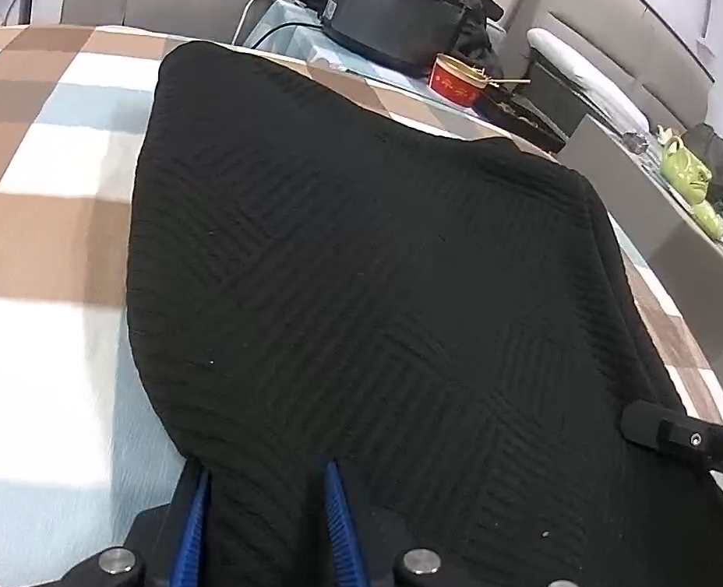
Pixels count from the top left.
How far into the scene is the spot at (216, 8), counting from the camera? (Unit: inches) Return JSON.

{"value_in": 49.3}

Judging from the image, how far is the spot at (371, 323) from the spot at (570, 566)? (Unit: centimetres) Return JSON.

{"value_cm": 11.9}

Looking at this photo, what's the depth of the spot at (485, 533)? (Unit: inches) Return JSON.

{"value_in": 5.4}

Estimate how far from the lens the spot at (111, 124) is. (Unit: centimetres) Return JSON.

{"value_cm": 23.9}

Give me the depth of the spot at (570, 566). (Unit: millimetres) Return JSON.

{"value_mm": 144}

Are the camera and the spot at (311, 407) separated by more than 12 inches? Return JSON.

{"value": false}

